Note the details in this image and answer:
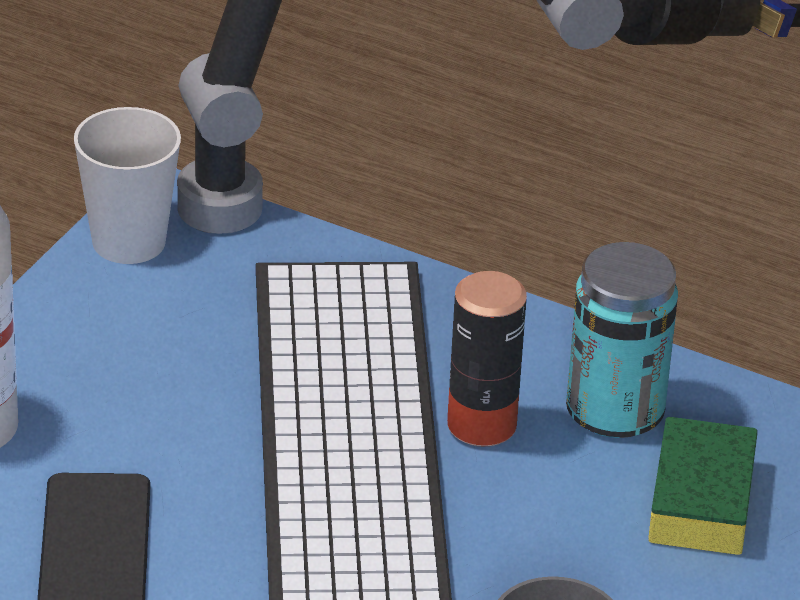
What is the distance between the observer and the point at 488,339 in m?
2.514

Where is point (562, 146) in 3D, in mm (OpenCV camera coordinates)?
(204, -193, 4292)

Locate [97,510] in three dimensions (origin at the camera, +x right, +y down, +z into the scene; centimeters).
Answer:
(-22.2, 15.4, 250.0)

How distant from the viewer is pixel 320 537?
247.5cm

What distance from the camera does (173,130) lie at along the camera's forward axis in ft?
8.918

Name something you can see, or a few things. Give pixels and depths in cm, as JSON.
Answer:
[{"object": "keyboard", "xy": [348, 434], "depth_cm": 256.8}, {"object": "jar", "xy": [622, 340], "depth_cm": 253.2}]

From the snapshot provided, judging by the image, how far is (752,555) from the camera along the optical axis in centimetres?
250.0

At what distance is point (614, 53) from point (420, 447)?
197.1cm

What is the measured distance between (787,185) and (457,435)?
1.736 metres

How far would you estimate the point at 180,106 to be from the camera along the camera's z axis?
433.0cm

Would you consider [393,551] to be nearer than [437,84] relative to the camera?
Yes

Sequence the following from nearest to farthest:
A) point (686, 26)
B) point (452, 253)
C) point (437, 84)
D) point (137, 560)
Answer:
1. point (137, 560)
2. point (686, 26)
3. point (452, 253)
4. point (437, 84)

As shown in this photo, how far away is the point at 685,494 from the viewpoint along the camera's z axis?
2496mm

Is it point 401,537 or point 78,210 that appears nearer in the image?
point 401,537

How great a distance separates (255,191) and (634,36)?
33.3 centimetres

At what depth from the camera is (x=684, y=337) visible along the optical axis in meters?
4.000

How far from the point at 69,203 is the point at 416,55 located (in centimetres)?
54.6

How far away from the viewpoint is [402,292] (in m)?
2.703
